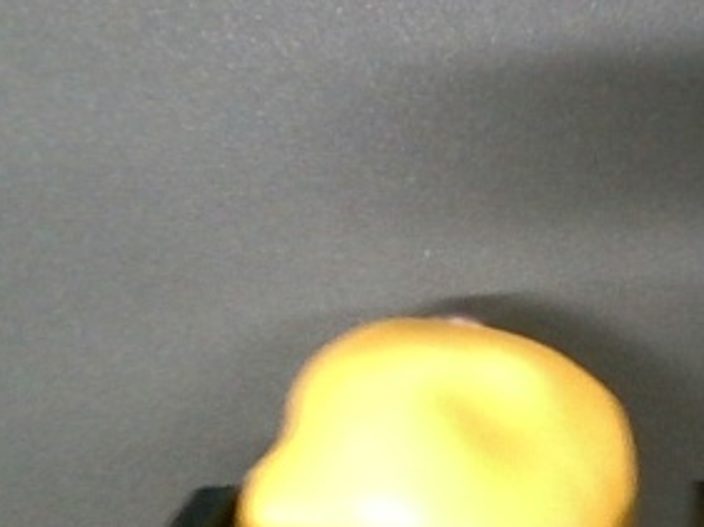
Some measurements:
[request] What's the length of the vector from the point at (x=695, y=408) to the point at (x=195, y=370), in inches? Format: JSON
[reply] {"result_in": 3.6}
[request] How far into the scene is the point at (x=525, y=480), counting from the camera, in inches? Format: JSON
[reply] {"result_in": 5.1}
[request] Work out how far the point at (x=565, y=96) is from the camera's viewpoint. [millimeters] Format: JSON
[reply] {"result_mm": 158}
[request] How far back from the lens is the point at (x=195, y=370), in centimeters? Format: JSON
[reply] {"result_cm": 18.7}
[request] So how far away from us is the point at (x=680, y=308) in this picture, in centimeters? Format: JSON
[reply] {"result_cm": 16.2}
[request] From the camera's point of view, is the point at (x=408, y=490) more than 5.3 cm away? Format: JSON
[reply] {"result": true}
